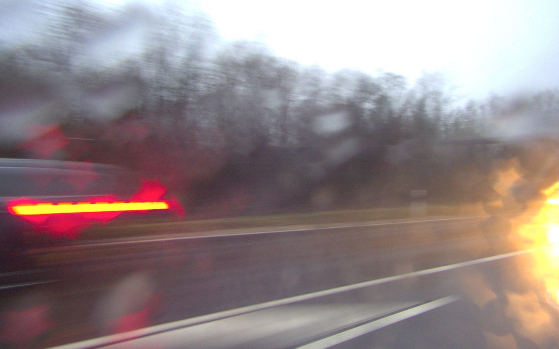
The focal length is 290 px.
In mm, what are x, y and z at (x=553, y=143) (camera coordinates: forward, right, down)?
(21791, 20686, -2404)

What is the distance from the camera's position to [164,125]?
1330 cm

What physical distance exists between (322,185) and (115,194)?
50.6 feet

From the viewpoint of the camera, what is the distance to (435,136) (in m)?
22.1

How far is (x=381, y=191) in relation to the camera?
1834 cm

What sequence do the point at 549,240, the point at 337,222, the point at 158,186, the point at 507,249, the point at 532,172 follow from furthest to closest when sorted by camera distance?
the point at 532,172 → the point at 337,222 → the point at 549,240 → the point at 507,249 → the point at 158,186

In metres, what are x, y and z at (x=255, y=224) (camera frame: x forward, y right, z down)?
(9.17, -0.83, 1.47)

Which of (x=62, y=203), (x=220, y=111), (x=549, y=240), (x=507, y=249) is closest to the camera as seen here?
(x=62, y=203)

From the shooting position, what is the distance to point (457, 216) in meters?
11.4

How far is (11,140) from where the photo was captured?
33.7 feet

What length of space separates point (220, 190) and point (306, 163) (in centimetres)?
898

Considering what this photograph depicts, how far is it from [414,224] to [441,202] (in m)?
7.05

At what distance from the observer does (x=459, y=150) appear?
21.0 m

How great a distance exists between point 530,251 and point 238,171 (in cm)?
1278

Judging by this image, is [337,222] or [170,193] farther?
[337,222]

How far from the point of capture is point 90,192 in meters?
3.65

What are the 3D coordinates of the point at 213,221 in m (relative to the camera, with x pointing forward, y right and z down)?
(8.87, -2.10, 1.33)

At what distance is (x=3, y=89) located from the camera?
34.0 ft

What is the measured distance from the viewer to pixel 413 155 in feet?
64.1

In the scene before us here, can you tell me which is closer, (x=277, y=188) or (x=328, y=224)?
(x=328, y=224)

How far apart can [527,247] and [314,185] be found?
470 inches

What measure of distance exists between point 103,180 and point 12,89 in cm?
1019
